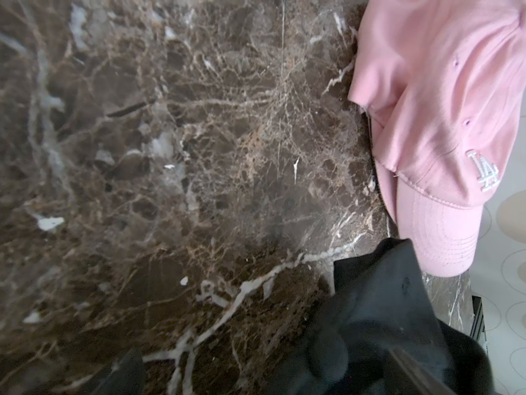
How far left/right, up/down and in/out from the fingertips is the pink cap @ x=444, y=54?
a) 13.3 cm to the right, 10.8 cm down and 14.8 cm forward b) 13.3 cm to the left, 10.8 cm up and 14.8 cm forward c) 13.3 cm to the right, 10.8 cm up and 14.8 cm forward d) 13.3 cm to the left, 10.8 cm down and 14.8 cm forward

c)

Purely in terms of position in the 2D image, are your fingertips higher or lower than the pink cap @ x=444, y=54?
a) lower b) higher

a)

